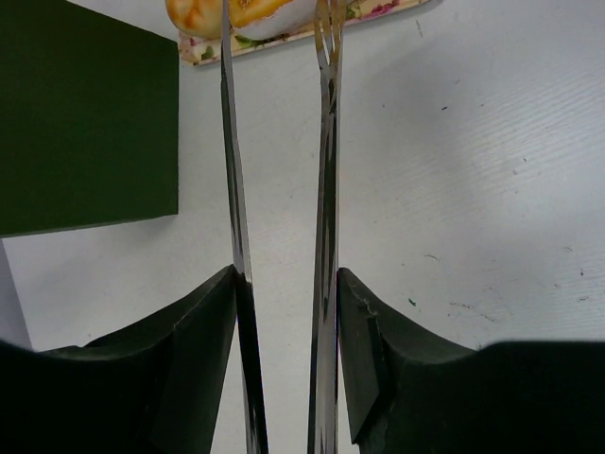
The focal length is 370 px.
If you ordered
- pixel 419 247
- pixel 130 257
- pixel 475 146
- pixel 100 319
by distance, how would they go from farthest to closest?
1. pixel 100 319
2. pixel 130 257
3. pixel 419 247
4. pixel 475 146

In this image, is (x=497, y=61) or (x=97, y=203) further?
(x=97, y=203)

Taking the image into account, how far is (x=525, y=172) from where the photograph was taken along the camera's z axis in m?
0.27

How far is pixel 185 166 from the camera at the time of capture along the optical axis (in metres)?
0.46

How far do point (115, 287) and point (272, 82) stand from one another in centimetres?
41.0

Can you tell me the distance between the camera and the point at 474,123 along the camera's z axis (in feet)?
0.94

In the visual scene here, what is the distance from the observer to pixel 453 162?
29.8 centimetres

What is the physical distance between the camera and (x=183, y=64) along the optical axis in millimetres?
443

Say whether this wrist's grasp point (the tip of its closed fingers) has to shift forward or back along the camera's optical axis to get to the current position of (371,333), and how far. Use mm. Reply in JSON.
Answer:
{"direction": "back", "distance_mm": 67}

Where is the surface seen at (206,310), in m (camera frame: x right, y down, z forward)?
(-0.026, 0.021, 0.099)

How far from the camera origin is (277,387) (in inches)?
16.84

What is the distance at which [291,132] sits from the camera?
376mm

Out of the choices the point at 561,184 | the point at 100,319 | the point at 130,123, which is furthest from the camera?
the point at 100,319

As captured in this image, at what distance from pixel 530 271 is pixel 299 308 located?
22.0 cm

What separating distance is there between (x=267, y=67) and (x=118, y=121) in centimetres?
16.7

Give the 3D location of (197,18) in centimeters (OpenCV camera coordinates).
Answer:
(-10.7, -21.6, 37.0)

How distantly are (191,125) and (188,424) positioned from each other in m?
0.42

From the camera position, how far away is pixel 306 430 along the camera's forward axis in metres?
0.41

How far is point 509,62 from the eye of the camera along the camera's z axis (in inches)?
10.61

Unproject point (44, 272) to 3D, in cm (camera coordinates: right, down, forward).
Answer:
(-49.8, 7.8, 70.8)

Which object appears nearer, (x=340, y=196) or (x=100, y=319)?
(x=340, y=196)

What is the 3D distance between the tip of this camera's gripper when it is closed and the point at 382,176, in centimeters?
20.9

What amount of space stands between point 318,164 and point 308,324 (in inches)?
6.61

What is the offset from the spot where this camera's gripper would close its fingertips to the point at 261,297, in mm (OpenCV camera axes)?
(-41, 57, 274)

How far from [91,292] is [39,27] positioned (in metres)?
0.43

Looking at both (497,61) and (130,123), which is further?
(130,123)

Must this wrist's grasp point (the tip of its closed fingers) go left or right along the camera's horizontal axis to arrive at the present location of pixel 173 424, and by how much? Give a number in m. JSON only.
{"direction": "left", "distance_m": 0.020}
